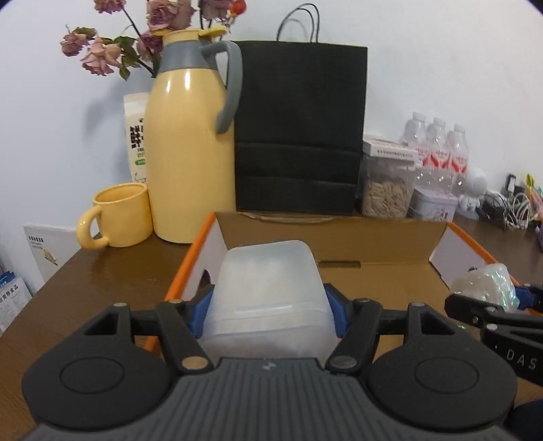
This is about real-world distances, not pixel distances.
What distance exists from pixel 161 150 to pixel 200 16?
0.789 feet

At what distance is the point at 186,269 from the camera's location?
19.2cm

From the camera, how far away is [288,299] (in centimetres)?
11.6

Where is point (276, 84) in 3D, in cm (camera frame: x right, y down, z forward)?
(1.1, -25.0, 39.9)

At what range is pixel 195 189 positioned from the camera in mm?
331

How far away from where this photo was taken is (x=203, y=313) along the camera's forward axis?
0.111 meters

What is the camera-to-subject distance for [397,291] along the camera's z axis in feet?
0.904

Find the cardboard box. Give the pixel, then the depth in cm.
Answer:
[373, 275], 30.4 cm

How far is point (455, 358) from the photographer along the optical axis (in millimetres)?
50

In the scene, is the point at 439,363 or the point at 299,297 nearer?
the point at 439,363

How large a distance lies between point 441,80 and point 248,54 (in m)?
0.459

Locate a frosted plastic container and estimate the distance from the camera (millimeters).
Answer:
(268,288), 124 millimeters

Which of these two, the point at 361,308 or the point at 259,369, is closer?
the point at 259,369

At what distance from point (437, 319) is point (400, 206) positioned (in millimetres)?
428

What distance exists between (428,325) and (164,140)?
13.12 inches

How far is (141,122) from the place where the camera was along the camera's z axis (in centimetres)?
36.9

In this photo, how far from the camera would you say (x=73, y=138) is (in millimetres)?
547

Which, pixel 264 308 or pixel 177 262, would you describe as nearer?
pixel 264 308

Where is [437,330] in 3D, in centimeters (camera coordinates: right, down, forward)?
(6.3, 3.9, 7.4)
